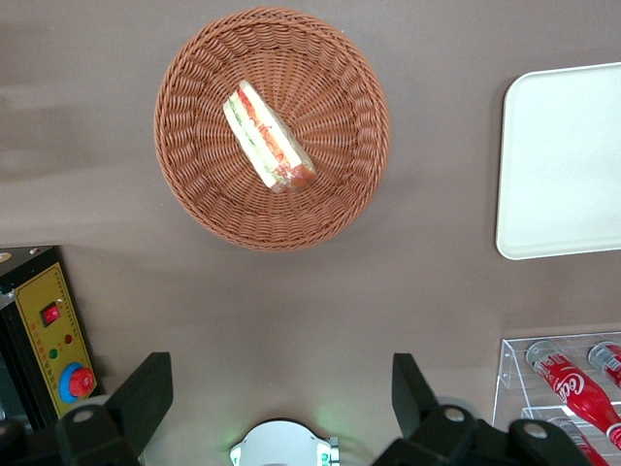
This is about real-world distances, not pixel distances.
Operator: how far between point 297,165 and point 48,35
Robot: 36.9 centimeters
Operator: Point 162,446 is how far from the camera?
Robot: 70.5 centimeters
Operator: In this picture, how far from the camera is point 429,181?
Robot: 53.9 centimeters
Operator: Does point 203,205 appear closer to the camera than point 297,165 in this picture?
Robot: no
